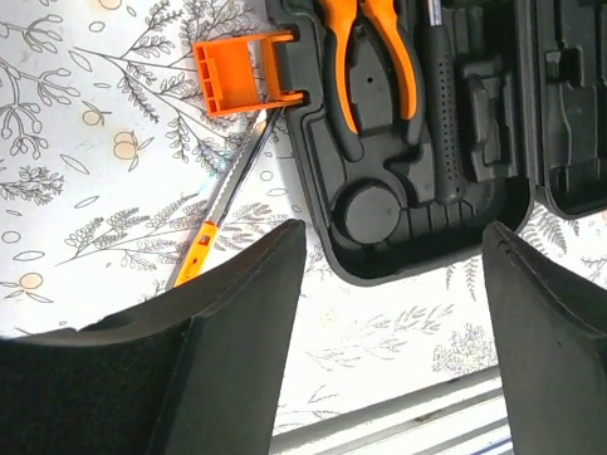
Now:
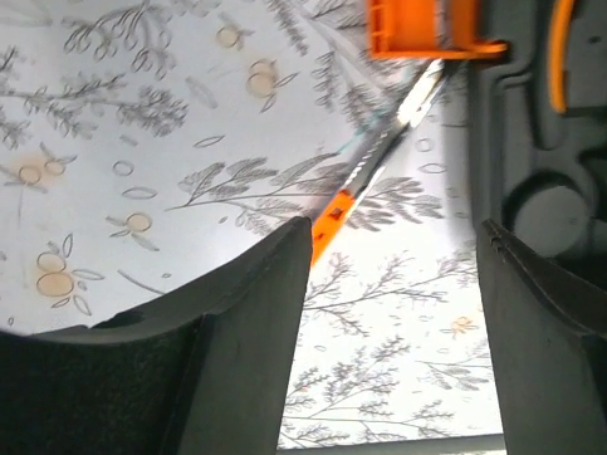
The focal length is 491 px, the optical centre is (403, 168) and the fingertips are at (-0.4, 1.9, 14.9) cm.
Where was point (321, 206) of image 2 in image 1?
[192, 238]
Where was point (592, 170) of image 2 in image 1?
[396, 171]
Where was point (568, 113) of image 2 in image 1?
[364, 133]
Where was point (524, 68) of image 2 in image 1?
[319, 107]
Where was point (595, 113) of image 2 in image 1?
[385, 130]
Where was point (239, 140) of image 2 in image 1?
[113, 196]
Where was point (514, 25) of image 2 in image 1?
[304, 79]
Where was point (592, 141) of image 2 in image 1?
[392, 151]
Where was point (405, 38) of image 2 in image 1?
[233, 99]
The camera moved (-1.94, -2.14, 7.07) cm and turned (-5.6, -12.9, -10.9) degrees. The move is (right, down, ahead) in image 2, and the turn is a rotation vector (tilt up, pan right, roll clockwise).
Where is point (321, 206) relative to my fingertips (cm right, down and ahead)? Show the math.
In image 1: (192, 238)
Lens distortion: small
Corrected for the turn = (192, 238) rotated by (5.6, 12.9, 10.9) degrees = (309, 159)
Parallax in y = 159 - 206 = -47 px
Pixels from centre = 159 - 168 = -9 px
Depth = (focal length × move down - pixels from centre × move ahead) / parallax = (491 × (-2.14) - (-9) × 7.07) / (-47) = (-1050.74 - (-63.63)) / (-47) = -987.11 / (-47) = 21.0 cm
Right of the camera = (x - centre x) × depth / focal length = (321 - 403) × 21.0 / 491 = -3.5 cm
Down from the camera = (y - centre y) × depth / focal length = (206 - 168) × 21.0 / 491 = 1.6 cm
Offset = (right, down, depth) - fingertips = (-3.5, 1.6, 21.0) - (-0.4, 1.9, 14.9) = (-3.1, -0.3, 6.1) cm
Between the fingers? no
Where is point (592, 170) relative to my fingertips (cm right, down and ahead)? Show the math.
In image 1: (396, 171)
Lens distortion: small
Corrected for the turn = (396, 171) rotated by (5.6, 12.9, 10.9) degrees = (512, 132)
Parallax in x = 512 - 592 = -80 px
Pixels from centre = 512 - 403 = 109 px
Depth = (focal length × move right - pixels from centre × move ahead) / parallax = (491 × (-1.94) - 109 × 7.07) / (-80) = (-952.54 - 770.63) / (-80) = -1723.17 / (-80) = 21.5 cm
Right of the camera = (x - centre x) × depth / focal length = (592 - 403) × 21.5 / 491 = 8.3 cm
Down from the camera = (y - centre y) × depth / focal length = (170 - 168) × 21.5 / 491 = 0.1 cm
Offset = (right, down, depth) - fingertips = (8.3, 0.1, 21.5) - (-0.4, 1.9, 14.9) = (8.7, -1.8, 6.6) cm
Between the fingers? no
